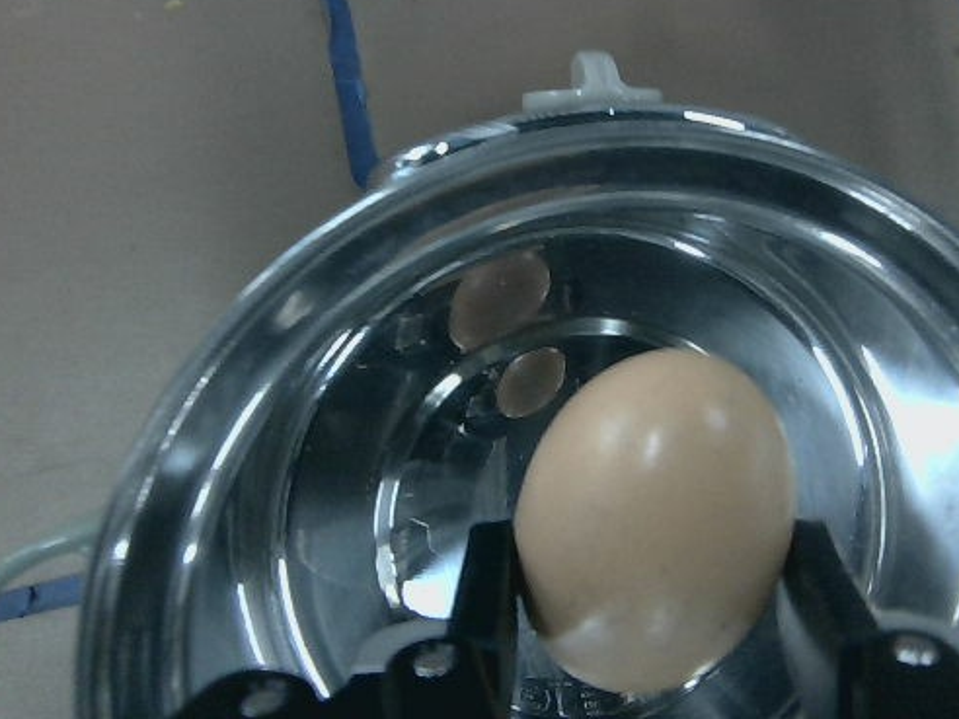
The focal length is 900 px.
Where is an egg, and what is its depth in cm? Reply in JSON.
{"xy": [653, 519], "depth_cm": 13.7}
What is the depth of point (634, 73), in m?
0.302
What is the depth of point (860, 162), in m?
0.315
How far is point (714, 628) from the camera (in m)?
0.139
